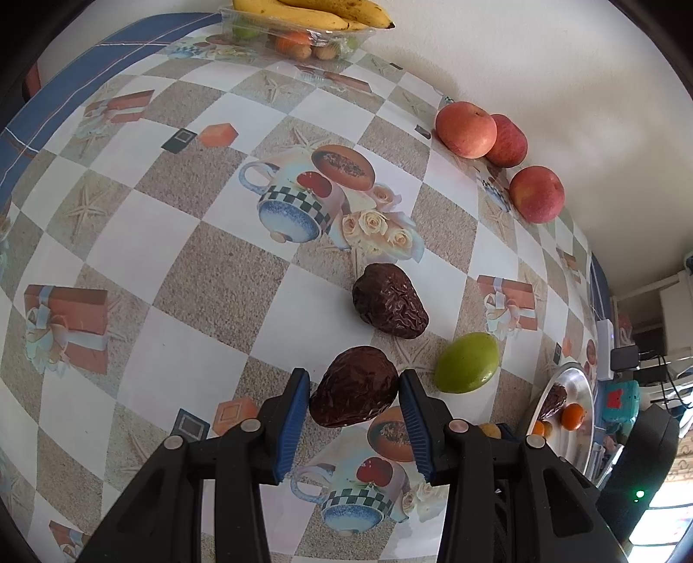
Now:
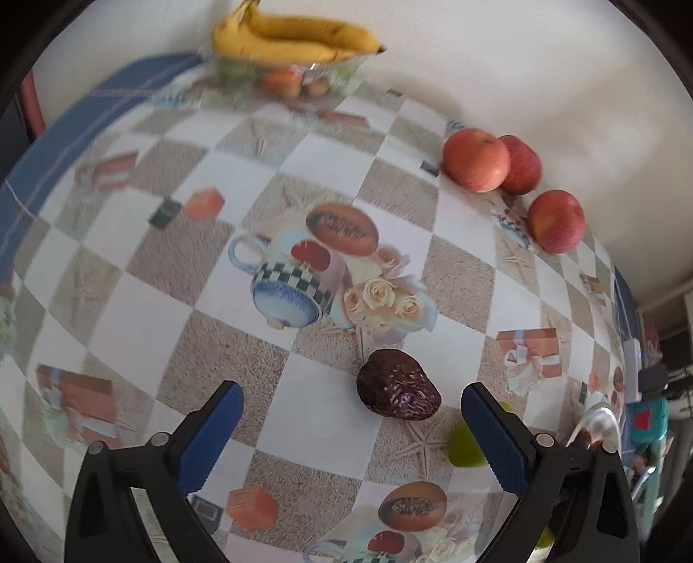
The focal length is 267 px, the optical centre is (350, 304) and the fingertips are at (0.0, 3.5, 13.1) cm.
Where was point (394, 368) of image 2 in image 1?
[389, 275]
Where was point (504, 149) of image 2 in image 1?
[493, 123]
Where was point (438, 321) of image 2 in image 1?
[424, 254]
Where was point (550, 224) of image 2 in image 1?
[531, 194]
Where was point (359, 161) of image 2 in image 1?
[361, 116]
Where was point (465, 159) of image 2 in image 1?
[456, 126]
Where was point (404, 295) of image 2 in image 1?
[396, 227]
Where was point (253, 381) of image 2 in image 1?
[253, 287]
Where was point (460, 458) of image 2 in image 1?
[445, 385]
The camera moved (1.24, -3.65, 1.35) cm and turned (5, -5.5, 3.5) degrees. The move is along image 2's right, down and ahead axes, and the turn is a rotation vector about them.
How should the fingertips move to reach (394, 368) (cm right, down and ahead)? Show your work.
Match in image 1: (389, 275)
Lens distortion: small
Without the rotation = (389, 275) rotated by (-5, 5.5, -3.5) degrees = (414, 295)
Shift in y = 295 - 368 = -73 px
Pixels from centre = 295 - 304 = -9 px
Depth = (focal length · move down - pixels from centre · move ahead) / shift = (267 · (-3.65) - (-9) · 1.35) / (-73) = (-974.55 - (-12.15)) / (-73) = -962.4 / (-73) = 13.2 cm
Right of the camera = (x - centre x) · depth / focal length = (394 - 350) · 13.2 / 267 = 2.2 cm
Down from the camera = (y - centre y) · depth / focal length = (368 - 304) · 13.2 / 267 = 3.2 cm
Offset = (right, down, depth) - fingertips = (2.2, 3.2, 13.2) - (0.0, 3.5, 13.1) = (2.2, -0.3, 0.1) cm
Between the fingers? maybe
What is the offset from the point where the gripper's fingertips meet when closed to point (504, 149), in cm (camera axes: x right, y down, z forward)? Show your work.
Match in image 1: (493, 123)
Lens distortion: too large to triangulate
Depth by eye ≈ 20.0 cm
Right of the camera ≈ 15.4 cm
Down from the camera ≈ -15.5 cm
Offset = (right, down, depth) - fingertips = (15.4, -15.5, 20.0) - (0.0, 3.5, 13.1) = (15.4, -19.0, 6.9) cm
Between the fingers? no
